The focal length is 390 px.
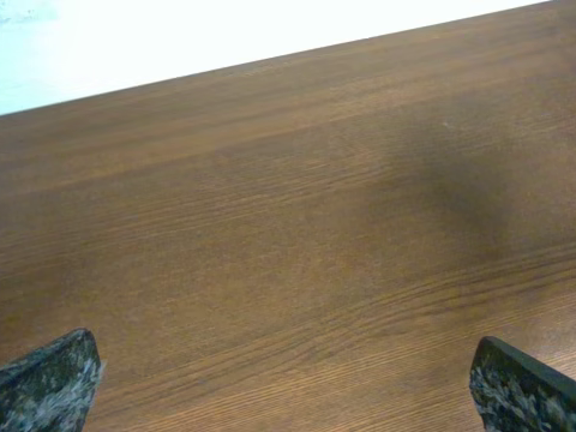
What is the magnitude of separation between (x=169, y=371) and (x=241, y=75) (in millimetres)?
402

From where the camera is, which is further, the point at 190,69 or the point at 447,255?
the point at 190,69

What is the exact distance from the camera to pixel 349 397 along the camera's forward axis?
33.8 centimetres

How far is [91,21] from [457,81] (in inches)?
18.97

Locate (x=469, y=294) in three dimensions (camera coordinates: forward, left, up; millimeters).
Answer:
(382, -180, -78)

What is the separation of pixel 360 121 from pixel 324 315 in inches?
10.25

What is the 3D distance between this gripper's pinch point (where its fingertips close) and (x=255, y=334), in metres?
0.287

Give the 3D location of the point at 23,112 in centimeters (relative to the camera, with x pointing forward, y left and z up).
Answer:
(53.7, 36.5, 14.3)

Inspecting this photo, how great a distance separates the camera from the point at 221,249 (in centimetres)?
41.8

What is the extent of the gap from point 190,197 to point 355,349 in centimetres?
24.8

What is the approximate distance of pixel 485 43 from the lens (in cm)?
57.9

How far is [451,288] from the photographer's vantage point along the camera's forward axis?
0.386 m

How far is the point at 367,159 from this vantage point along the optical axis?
0.474 meters

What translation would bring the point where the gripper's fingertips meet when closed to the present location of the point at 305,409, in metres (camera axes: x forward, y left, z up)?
(0.240, -0.015, -0.134)

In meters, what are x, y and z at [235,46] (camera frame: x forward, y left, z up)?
(0.548, 0.073, 0.239)

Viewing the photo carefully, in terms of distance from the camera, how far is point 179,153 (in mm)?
488

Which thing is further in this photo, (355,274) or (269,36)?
(269,36)

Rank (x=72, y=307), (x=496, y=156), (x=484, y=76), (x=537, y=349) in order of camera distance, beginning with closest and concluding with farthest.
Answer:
1. (x=537, y=349)
2. (x=72, y=307)
3. (x=496, y=156)
4. (x=484, y=76)

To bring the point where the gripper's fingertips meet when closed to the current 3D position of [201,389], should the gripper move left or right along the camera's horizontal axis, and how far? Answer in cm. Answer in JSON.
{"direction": "left", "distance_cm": 7.8}

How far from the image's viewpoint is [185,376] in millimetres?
352

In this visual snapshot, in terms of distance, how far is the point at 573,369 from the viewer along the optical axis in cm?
34.4

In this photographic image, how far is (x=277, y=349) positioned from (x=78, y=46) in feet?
1.450

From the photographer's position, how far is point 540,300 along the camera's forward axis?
1.236 feet

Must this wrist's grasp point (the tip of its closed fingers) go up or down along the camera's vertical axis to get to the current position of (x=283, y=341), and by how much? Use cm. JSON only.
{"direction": "down", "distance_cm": 8.4}

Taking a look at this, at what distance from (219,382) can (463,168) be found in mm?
359

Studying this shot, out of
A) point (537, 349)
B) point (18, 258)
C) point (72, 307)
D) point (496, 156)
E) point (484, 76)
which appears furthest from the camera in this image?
point (484, 76)

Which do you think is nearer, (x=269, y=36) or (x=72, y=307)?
(x=72, y=307)
